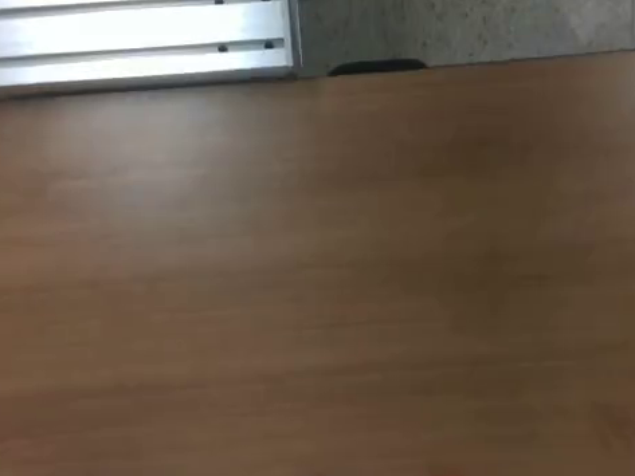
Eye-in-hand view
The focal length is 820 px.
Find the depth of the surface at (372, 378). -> 60.6 centimetres
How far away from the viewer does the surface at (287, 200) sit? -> 59.3 centimetres
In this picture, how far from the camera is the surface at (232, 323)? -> 60.2 centimetres
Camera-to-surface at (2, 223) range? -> 59.4 centimetres
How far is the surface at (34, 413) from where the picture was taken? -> 60.8 centimetres
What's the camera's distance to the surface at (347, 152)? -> 58.9 centimetres
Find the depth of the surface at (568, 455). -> 61.2 centimetres
